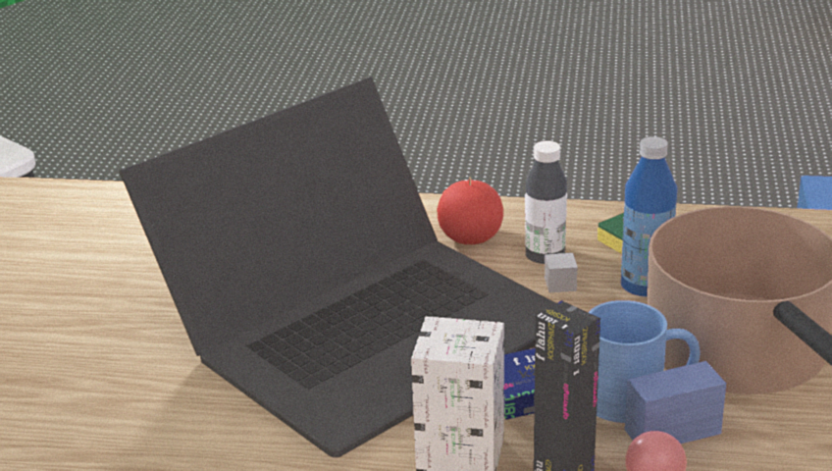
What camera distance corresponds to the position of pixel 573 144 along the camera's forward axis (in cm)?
347.5

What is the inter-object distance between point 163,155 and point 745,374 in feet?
2.18

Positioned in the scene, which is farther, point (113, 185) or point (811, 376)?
point (113, 185)

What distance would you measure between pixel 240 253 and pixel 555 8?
295.5cm

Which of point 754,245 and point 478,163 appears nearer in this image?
point 754,245

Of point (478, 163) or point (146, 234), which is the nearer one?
point (146, 234)

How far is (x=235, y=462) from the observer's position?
53.07 inches

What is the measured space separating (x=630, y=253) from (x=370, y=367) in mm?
337

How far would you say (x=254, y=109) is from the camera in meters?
3.73

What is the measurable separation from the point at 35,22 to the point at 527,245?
310.4cm

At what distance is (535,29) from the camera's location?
417.3 cm

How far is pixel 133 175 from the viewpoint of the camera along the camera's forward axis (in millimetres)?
1482

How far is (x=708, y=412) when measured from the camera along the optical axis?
4.404 ft

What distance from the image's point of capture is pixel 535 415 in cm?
126.7

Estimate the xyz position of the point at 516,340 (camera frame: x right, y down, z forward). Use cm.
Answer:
(11.0, 11.4, 149.7)

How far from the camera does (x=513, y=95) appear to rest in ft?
12.31

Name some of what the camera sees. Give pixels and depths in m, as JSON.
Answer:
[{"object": "block", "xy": [560, 273], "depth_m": 1.589}]

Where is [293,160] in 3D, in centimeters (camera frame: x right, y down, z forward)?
(-14.3, -8.8, 159.6)
